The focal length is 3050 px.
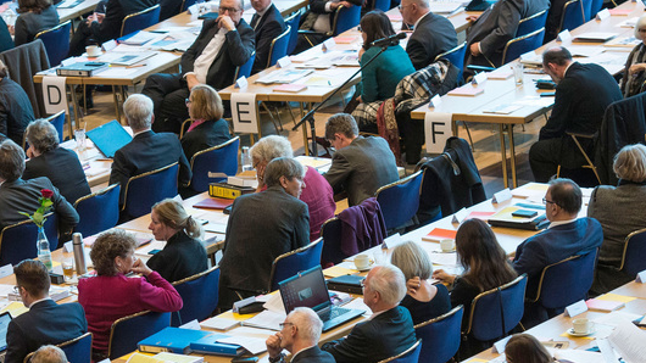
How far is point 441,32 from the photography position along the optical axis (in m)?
23.5

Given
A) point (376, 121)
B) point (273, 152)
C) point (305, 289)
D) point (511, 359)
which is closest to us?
point (511, 359)

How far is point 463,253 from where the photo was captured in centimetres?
1555

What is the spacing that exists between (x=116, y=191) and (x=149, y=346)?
186 inches

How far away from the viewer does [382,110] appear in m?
22.3

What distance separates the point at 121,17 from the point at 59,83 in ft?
9.61

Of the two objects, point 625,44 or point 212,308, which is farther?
point 625,44

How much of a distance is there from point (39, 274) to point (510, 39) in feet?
32.5

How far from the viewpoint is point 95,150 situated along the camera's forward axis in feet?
71.4

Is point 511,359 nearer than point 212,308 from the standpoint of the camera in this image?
Yes

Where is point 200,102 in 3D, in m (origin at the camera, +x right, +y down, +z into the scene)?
(-0.84, -0.54, 20.97)

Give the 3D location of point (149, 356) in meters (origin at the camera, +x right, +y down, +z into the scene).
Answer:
(-0.84, 0.85, 14.72)

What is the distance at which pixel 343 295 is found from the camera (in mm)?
16167

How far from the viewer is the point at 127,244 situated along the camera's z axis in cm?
1584

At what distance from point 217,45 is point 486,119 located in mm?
4017

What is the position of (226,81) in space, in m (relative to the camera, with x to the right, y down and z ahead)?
(-0.78, -0.81, 24.60)

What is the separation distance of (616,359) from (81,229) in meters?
6.67

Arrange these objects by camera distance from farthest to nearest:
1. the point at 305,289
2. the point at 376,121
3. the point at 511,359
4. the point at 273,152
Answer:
the point at 376,121 > the point at 273,152 > the point at 305,289 > the point at 511,359

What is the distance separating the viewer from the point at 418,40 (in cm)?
2333

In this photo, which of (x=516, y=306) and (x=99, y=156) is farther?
(x=99, y=156)

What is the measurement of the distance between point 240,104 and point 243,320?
754cm

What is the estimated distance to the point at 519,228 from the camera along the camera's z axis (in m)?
17.7

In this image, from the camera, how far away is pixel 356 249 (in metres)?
18.1
